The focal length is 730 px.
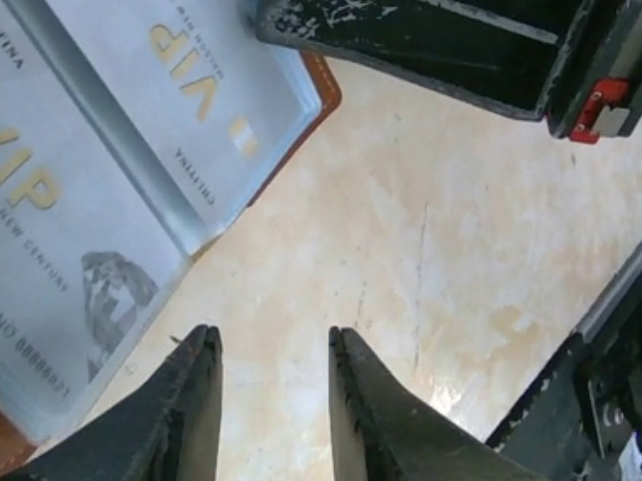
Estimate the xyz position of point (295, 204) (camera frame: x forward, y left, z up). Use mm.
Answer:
(239, 9, 12)

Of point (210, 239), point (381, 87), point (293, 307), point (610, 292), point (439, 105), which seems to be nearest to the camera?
point (210, 239)

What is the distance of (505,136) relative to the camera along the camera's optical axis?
345mm

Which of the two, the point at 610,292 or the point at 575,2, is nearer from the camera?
the point at 575,2

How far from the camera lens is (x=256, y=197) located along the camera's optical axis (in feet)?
0.721

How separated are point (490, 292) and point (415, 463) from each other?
26.6 centimetres

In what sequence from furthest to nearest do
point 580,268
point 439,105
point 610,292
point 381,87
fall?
point 610,292 → point 580,268 → point 439,105 → point 381,87

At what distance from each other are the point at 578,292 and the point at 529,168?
0.294ft

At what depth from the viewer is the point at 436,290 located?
30.3cm

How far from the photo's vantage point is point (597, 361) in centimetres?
40.6

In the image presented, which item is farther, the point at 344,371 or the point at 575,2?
the point at 575,2

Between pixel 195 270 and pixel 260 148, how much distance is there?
0.131 ft

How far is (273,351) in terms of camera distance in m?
0.234

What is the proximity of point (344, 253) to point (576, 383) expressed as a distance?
0.682 feet

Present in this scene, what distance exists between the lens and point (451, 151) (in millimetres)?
310

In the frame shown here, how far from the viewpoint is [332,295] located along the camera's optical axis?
0.255m

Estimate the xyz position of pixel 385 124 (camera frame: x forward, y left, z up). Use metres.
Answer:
(0.275, -0.023, 0.043)

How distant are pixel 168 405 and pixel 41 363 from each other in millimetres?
74

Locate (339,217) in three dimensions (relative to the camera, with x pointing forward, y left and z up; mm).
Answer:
(257, -6, 8)

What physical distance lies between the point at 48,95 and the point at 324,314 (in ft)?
0.407

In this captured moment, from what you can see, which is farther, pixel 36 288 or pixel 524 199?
pixel 524 199

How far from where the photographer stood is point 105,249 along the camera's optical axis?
173 mm

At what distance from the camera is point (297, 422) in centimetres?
24.3
